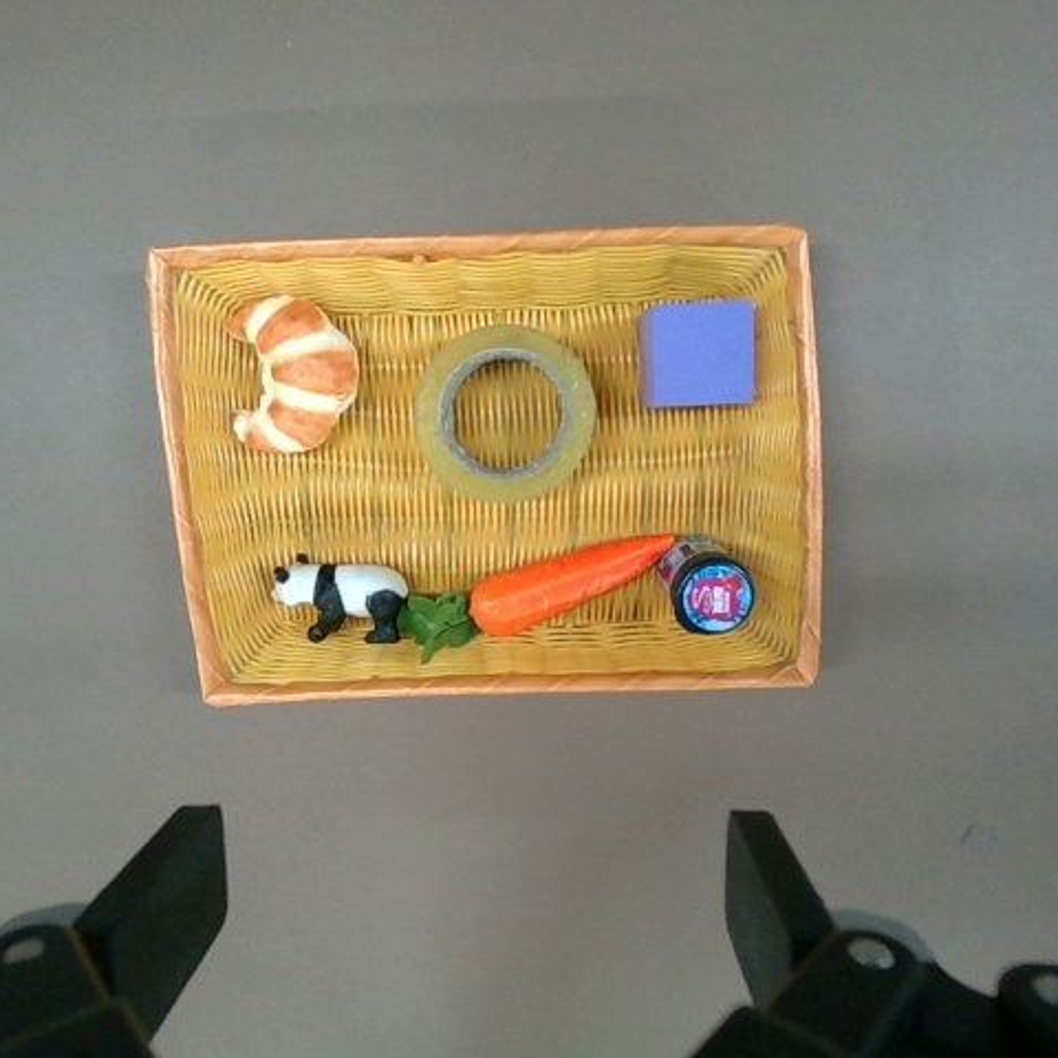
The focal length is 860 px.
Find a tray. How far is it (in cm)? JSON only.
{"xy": [477, 684], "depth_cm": 54.7}
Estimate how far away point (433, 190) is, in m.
0.565
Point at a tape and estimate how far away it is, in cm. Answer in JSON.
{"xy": [433, 417], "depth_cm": 53.5}
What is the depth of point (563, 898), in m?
0.635
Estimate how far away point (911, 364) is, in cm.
58.0
